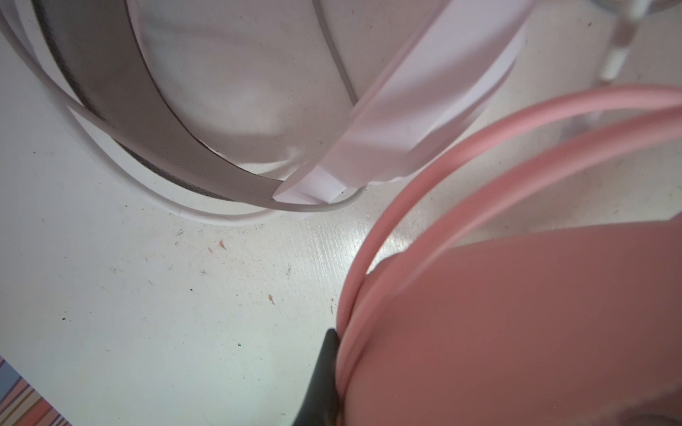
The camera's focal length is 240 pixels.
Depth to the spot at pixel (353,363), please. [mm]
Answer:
65 mm.
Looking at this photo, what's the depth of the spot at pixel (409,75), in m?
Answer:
0.064 m.
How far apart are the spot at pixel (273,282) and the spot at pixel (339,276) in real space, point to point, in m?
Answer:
0.059 m.
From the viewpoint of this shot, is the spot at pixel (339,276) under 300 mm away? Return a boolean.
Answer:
True
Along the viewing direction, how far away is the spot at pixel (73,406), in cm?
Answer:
29.6 cm.
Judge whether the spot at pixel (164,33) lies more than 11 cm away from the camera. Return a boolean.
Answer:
True
